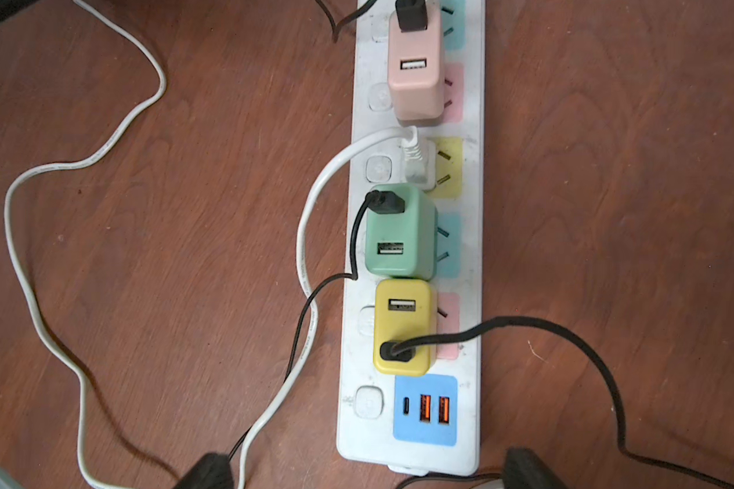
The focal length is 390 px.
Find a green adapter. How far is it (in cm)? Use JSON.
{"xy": [401, 231], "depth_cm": 17.5}
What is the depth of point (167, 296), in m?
0.285
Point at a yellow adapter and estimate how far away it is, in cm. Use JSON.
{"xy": [403, 326], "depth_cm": 18.4}
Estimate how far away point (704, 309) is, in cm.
21.3
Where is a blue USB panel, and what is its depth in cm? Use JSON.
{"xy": [424, 410], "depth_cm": 21.0}
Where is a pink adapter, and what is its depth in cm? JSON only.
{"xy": [415, 68], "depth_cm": 18.5}
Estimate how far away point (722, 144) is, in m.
0.220
